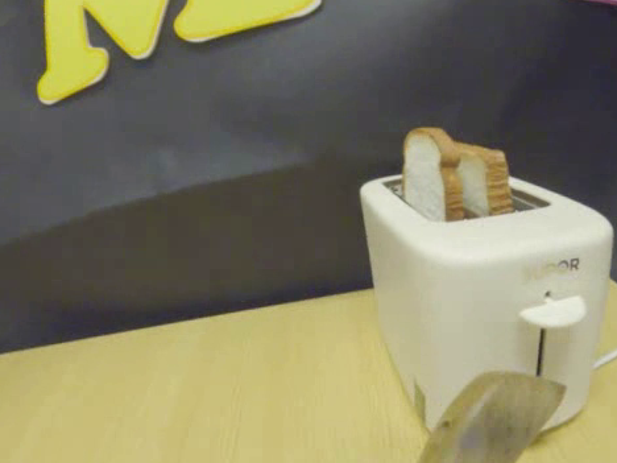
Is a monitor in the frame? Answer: no
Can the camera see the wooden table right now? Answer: yes
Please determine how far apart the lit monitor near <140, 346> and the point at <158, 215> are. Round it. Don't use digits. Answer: no lit monitor in this image
